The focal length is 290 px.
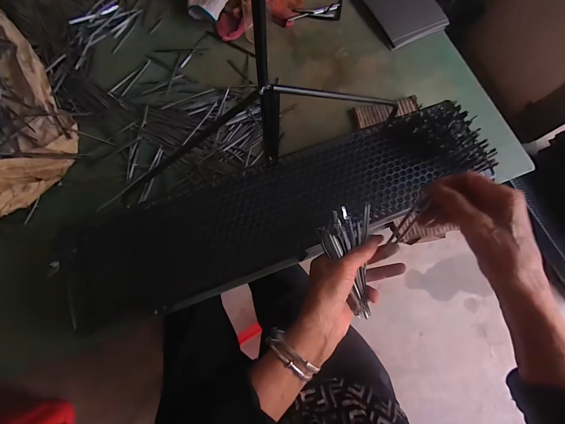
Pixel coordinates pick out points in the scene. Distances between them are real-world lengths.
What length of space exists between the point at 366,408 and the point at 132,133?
56.4cm

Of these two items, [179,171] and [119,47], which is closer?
[179,171]

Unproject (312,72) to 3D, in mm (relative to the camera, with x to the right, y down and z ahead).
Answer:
(61, -279, 577)

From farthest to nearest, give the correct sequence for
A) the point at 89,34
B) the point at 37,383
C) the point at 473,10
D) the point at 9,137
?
the point at 473,10, the point at 37,383, the point at 89,34, the point at 9,137

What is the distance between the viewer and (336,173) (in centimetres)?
42.4

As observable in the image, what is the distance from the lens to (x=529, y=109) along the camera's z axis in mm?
1259

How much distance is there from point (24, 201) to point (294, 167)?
1.377ft

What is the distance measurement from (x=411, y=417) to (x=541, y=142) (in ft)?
4.09

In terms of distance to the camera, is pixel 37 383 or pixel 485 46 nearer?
pixel 37 383

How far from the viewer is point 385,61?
590 millimetres

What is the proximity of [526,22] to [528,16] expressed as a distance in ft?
0.06

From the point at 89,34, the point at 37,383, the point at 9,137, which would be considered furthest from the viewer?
the point at 37,383

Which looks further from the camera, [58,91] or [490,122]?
[490,122]

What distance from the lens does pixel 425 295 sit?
1.05m

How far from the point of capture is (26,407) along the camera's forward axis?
2.770 feet

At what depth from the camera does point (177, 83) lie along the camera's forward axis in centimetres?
54.8

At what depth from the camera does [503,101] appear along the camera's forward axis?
4.371 feet

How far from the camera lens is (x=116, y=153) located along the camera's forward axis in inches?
19.91

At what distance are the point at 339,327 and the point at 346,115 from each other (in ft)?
1.30

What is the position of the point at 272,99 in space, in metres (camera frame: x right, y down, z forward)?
(-0.010, -0.117, 0.299)

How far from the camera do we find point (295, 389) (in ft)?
0.94

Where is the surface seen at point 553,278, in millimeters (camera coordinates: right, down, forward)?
(982, 240, 1044)

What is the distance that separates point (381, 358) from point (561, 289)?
71.7cm
